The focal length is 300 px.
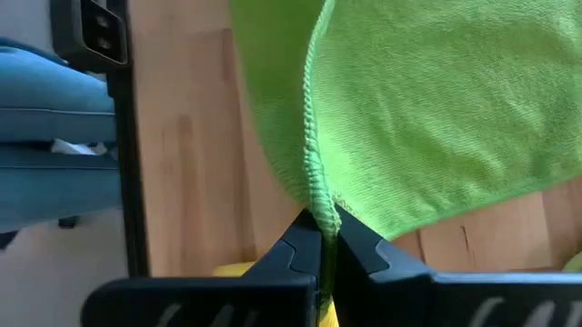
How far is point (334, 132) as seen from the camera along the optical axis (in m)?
0.21

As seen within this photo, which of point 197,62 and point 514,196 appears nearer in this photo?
point 514,196

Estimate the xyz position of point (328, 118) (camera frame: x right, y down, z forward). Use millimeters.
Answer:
(24, -33, 210)

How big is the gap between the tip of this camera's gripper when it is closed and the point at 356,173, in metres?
0.10

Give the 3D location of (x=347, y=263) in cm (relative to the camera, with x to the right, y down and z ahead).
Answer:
(1.3, 2.4, 7.2)

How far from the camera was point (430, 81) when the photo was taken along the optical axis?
0.715 ft

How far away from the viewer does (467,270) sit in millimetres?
220

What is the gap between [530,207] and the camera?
0.22 meters

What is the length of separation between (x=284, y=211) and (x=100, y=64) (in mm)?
187

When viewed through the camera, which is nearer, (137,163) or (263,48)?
(263,48)

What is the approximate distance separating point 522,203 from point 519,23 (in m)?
0.13

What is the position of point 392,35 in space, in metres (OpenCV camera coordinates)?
(0.072, -0.096, 0.218)

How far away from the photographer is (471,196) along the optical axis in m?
0.22

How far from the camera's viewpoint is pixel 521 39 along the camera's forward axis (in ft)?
0.70

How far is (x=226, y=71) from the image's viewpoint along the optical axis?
25.1 cm

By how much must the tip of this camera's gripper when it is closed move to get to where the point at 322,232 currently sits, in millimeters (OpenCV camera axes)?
(-3, 1, -27)

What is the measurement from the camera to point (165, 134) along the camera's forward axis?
0.838 feet

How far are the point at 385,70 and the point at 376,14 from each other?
4.3 cm

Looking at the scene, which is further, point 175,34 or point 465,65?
point 175,34

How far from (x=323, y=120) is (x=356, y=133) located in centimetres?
2.6

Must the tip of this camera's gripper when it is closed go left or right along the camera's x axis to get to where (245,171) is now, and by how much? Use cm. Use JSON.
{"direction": "left", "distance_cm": 5.2}

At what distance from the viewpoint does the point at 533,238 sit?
215 millimetres

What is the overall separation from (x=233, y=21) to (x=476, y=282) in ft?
0.86

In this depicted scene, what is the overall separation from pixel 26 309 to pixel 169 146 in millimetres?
1407

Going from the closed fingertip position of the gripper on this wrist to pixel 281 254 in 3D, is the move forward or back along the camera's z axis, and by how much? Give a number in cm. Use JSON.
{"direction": "back", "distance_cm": 4.2}
